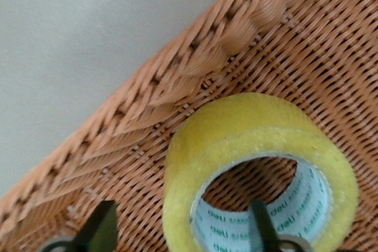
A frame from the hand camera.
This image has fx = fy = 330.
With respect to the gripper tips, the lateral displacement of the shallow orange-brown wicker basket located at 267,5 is 1.6 inches right.
